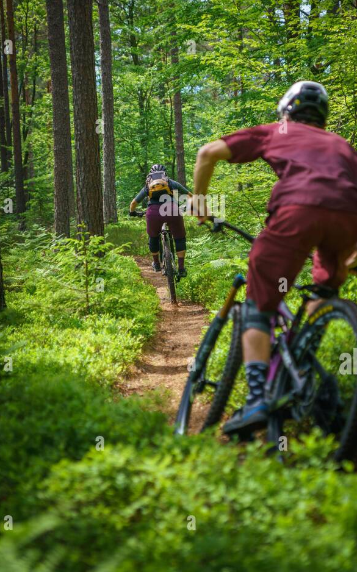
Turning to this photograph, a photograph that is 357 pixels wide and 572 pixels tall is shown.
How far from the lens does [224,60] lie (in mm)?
8895

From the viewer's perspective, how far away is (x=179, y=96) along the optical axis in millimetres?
21200

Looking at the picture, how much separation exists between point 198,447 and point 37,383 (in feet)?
6.99

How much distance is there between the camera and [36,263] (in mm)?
11755

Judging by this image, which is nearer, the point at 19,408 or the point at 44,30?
the point at 19,408

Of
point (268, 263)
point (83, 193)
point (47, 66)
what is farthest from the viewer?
point (47, 66)

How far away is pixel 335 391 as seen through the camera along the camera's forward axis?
3238mm

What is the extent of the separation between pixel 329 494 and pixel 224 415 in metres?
2.24

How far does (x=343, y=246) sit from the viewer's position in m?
3.30

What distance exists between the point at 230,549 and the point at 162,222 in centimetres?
812

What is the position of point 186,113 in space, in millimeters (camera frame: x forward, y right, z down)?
(29438, 445, -9797)

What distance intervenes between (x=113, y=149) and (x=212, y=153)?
1617 centimetres

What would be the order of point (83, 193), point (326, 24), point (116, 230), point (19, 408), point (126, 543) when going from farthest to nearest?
1. point (116, 230)
2. point (83, 193)
3. point (326, 24)
4. point (19, 408)
5. point (126, 543)

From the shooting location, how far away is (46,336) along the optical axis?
7156 mm

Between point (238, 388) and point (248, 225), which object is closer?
point (238, 388)

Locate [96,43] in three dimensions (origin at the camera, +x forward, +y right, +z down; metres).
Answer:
(28.89, -4.63, -13.59)

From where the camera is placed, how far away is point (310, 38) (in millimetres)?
9072

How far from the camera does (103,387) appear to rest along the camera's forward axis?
18.3 ft

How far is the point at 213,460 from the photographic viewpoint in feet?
9.89

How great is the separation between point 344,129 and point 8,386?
6086 millimetres

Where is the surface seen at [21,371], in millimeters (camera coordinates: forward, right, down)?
(5603, -1605, 857)

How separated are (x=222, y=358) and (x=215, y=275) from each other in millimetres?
4974
